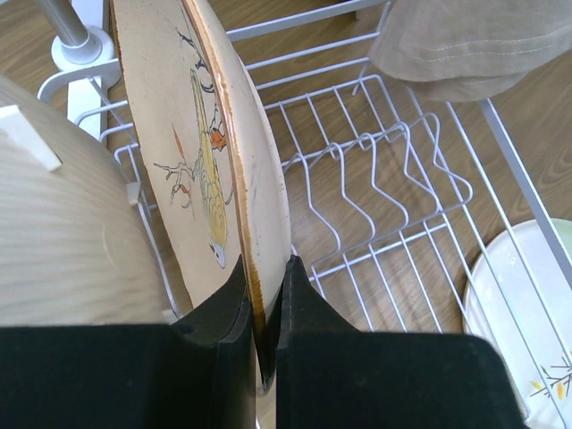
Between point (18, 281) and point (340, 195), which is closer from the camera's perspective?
point (18, 281)

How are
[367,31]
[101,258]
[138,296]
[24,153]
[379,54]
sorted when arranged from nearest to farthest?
[24,153] < [101,258] < [138,296] < [379,54] < [367,31]

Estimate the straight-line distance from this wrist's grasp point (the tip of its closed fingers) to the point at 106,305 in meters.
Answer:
0.086

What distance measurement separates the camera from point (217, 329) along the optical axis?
0.241 feet

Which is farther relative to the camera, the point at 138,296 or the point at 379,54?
the point at 379,54

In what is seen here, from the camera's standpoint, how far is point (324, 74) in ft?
1.249

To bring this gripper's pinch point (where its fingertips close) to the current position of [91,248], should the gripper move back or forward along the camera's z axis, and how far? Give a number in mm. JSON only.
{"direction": "forward", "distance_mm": 24}

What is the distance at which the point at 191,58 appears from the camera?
0.479 ft

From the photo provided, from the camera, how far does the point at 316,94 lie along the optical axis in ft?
1.207

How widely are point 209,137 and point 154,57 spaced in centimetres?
5.9

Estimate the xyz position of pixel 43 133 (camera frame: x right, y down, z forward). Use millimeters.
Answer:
(-120, -42, 170)

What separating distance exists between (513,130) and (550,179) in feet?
0.224

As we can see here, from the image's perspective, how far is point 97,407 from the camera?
0.098 feet

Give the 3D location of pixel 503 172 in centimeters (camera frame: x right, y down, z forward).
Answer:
(23.9, -5.2, 38.4)

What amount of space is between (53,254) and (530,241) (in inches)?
16.29

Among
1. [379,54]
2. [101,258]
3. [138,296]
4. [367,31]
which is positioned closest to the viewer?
[101,258]

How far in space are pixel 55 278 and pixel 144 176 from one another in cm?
19.9

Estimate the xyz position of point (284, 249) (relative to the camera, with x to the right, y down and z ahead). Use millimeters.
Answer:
(-1, 10, 116)

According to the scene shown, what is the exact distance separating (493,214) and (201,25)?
0.376 metres

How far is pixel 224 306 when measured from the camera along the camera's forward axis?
9.0 cm

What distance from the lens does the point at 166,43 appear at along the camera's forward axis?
16.0cm

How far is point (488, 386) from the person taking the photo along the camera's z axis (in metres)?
0.031

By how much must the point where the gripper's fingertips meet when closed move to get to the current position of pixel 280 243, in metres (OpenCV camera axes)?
(0.004, -0.011, -0.037)

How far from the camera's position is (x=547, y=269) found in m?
0.359

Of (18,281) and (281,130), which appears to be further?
(281,130)

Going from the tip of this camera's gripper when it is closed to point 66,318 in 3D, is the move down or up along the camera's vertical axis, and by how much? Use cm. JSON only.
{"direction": "down", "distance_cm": 2.2}

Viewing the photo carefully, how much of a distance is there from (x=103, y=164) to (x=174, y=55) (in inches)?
4.22
